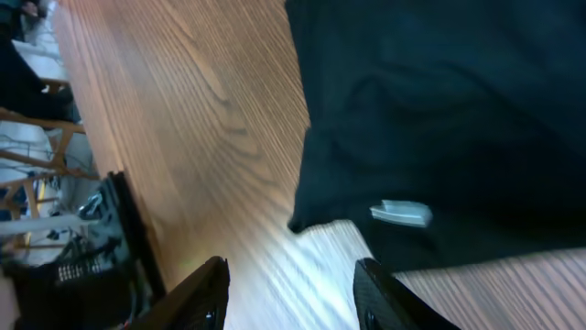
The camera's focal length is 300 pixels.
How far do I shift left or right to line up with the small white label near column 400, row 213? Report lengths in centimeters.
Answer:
right by 7.5
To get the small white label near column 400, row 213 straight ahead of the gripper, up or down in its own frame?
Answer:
down
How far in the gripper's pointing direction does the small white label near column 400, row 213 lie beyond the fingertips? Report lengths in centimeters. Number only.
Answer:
10.0
